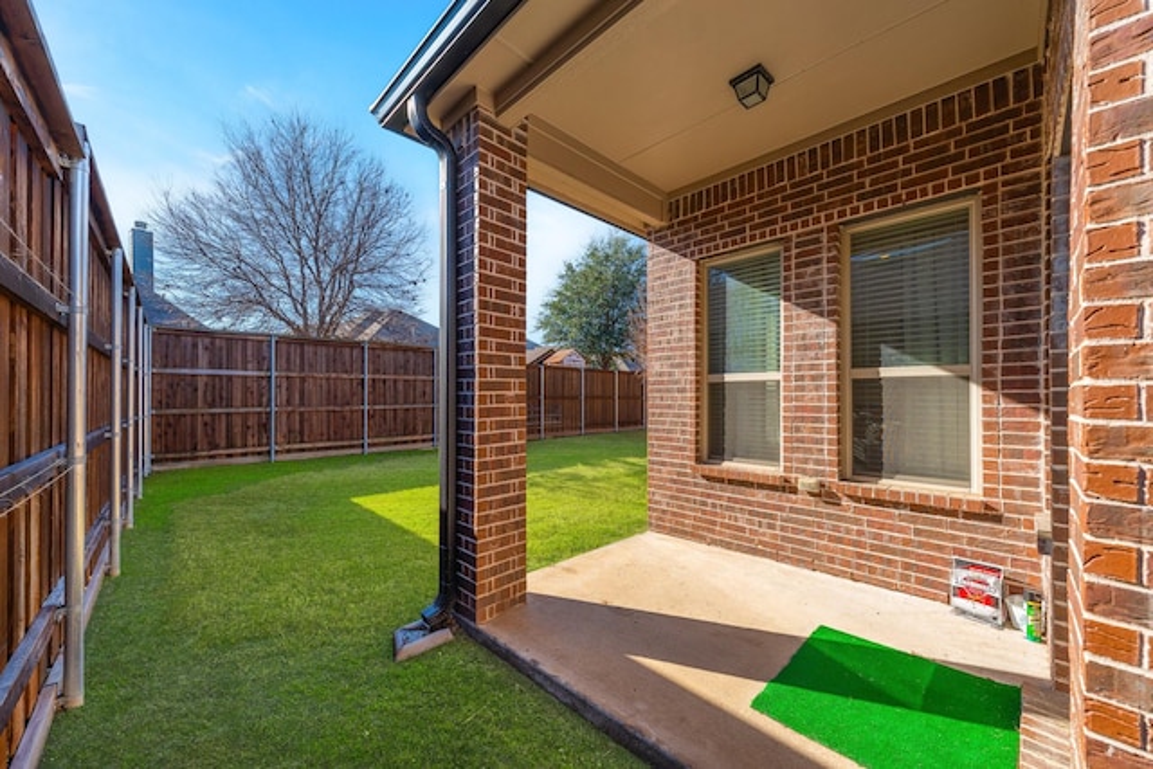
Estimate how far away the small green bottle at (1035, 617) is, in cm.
241.8
